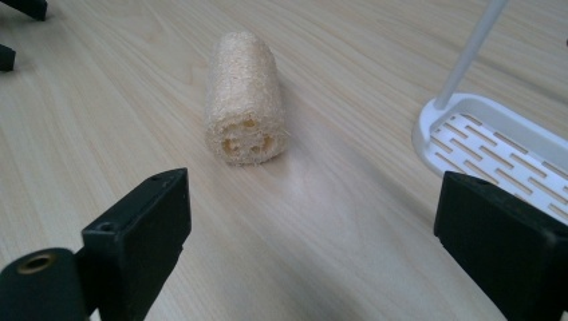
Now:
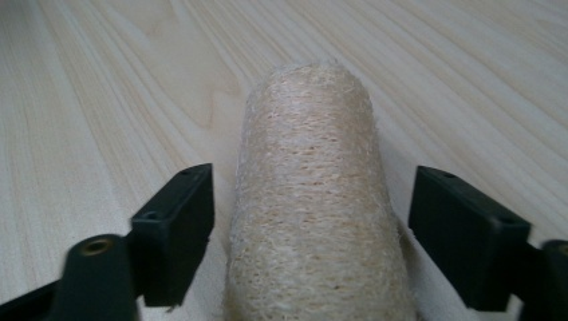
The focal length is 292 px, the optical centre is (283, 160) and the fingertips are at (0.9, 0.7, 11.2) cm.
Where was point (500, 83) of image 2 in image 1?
[353, 50]
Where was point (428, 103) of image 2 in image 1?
[314, 63]
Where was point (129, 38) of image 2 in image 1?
[136, 44]
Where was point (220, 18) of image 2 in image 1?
[192, 30]
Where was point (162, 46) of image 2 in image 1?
[158, 47]
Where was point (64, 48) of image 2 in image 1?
[95, 53]
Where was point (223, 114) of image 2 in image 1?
[198, 77]
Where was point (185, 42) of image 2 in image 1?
[172, 44]
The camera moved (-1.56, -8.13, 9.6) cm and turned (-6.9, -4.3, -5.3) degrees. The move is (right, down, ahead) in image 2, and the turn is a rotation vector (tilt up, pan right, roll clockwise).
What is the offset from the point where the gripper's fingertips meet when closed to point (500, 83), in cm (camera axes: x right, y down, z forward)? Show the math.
Match in image 1: (353, 50)
Lens distortion: small
Corrected for the turn = (353, 50) rotated by (6.9, 4.3, 5.3) degrees = (394, 13)
Shift in x = 394 - 500 = -106 px
Pixels from centre = 394 - 283 = 111 px
Depth = (focal length * move right - pixels from centre * move ahead) / shift = (292 * (-1.56) - 111 * 9.6) / (-106) = (-455.52 - 1065.6) / (-106) = -1521.12 / (-106) = 14.4 cm
Right of the camera = (x - centre x) * depth / focal length = (500 - 283) * 14.4 / 292 = 10.7 cm
Down from the camera = (y - centre y) * depth / focal length = (83 - 160) * 14.4 / 292 = -3.8 cm
From the fingertips = (right, down, depth) - fingertips = (10.7, -3.8, 14.4) - (0.9, 0.7, 11.2) = (9.8, -4.5, 3.2) cm
If I closed now, would that point be between the fingertips? no
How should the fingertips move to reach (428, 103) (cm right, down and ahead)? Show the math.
Match in image 1: (314, 63)
Lens distortion: small
Corrected for the turn = (314, 63) rotated by (6.9, 4.3, 5.3) degrees = (350, 25)
Shift in x = 350 - 428 = -78 px
Pixels from centre = 350 - 283 = 67 px
Depth = (focal length * move right - pixels from centre * move ahead) / shift = (292 * (-1.56) - 67 * 9.6) / (-78) = (-455.52 - 643.2) / (-78) = -1098.72 / (-78) = 14.1 cm
Right of the camera = (x - centre x) * depth / focal length = (428 - 283) * 14.1 / 292 = 7.0 cm
Down from the camera = (y - centre y) * depth / focal length = (103 - 160) * 14.1 / 292 = -2.8 cm
From the fingertips = (right, down, depth) - fingertips = (7.0, -2.8, 14.1) - (0.9, 0.7, 11.2) = (6.1, -3.5, 2.9) cm
If I closed now, would that point be between the fingertips? no
